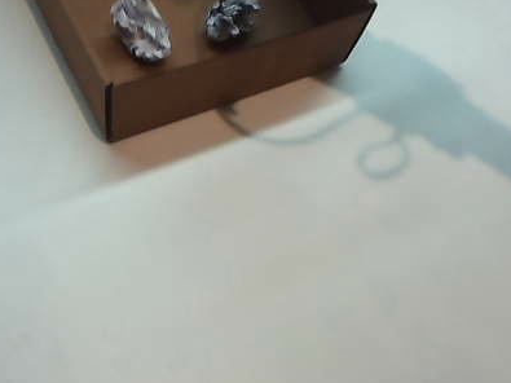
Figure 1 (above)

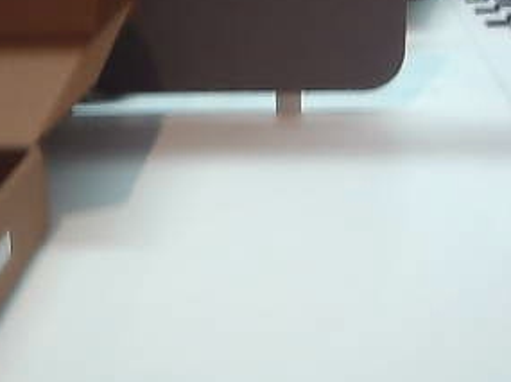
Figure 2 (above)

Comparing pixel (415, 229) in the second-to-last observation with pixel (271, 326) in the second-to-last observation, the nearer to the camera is pixel (271, 326) in the second-to-last observation.
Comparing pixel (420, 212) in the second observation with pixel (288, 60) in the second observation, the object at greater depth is pixel (288, 60) in the second observation.
